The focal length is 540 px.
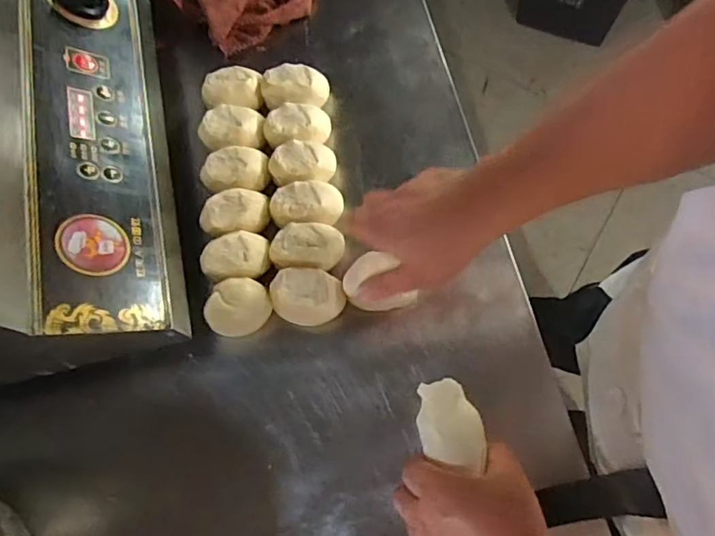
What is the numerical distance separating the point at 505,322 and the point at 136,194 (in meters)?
0.368

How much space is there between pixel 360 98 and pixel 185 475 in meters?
0.453

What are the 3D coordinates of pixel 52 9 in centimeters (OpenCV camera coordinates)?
(-28.5, -24.2, 53.2)

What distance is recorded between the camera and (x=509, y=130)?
1.685 m

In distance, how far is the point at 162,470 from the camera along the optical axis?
0.562 metres

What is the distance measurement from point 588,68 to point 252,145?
1.560 meters

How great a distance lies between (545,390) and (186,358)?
1.177 feet

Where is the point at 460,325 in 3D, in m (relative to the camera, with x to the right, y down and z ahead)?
(0.104, 0.058, 0.537)

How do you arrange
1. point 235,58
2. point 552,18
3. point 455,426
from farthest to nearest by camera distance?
1. point 552,18
2. point 235,58
3. point 455,426

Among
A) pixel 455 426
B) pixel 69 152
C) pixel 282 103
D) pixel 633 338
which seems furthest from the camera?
pixel 282 103

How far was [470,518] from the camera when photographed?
37.7 cm

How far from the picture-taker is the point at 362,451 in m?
0.512

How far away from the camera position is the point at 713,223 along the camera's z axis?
249mm

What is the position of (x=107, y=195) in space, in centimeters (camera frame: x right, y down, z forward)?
(-21.5, -6.3, 48.8)

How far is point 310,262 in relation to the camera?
53.9cm

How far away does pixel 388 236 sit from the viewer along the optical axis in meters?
0.446

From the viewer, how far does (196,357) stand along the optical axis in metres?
0.565

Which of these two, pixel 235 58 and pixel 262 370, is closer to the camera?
pixel 262 370

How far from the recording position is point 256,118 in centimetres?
59.3

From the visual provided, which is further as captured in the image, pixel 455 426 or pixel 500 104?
pixel 500 104

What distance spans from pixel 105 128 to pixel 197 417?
0.940 ft

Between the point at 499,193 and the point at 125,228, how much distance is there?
31.8cm

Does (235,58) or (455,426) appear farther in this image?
(235,58)
